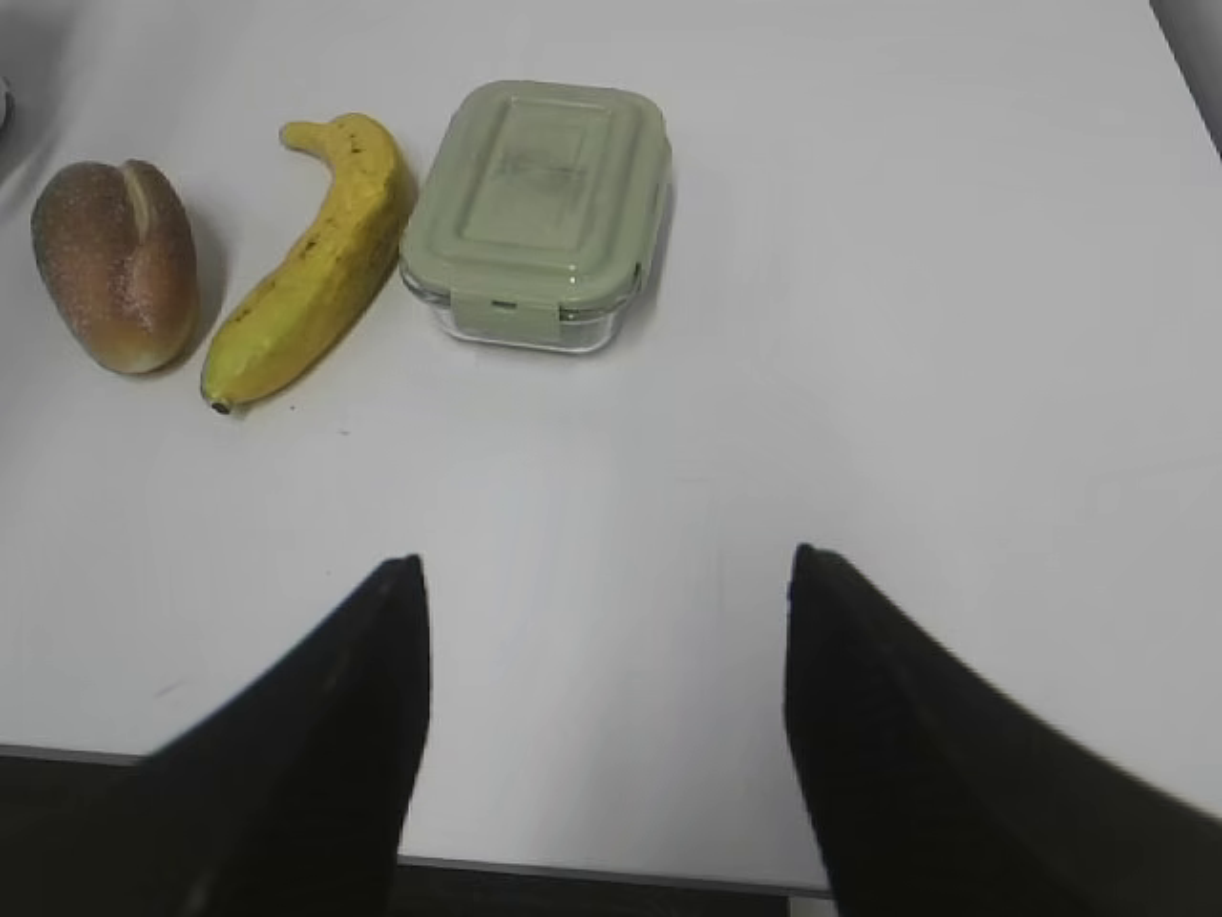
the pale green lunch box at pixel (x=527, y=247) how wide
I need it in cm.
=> roughly 10.5 cm
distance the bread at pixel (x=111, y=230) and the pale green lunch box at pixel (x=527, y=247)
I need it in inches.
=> roughly 7.1 in
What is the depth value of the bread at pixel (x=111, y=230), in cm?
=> roughly 40.4 cm
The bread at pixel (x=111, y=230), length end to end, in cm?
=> roughly 9.8 cm
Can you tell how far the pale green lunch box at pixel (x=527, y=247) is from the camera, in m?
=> roughly 0.392 m
